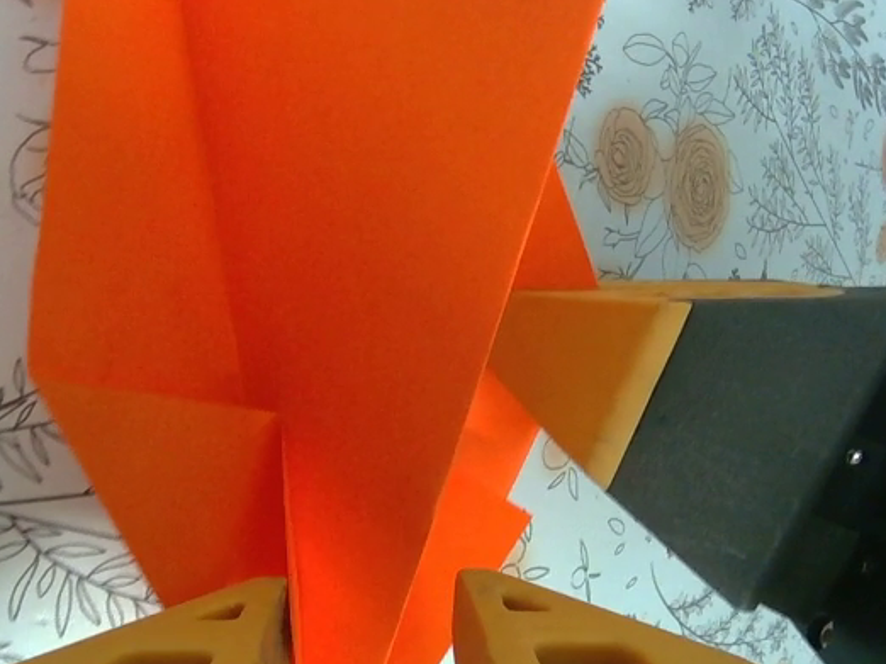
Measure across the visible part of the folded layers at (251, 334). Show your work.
Physical span ≈ 6.6 cm
Edge pixels: (33, 310), (485, 360)
Span in the image = sqrt((485 - 33)^2 + (360 - 310)^2) = 455 px
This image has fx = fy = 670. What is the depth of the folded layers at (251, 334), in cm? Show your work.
Distance = focal length * physical span / span in the image = 670 * 6.6 / 455 = 9.7 cm
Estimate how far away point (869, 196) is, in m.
0.295
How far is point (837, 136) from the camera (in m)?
0.268
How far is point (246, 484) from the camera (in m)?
0.102
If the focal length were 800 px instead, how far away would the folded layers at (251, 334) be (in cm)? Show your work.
Distance = focal length * physical span / span in the image = 800 * 6.6 / 455 = 11.6 cm
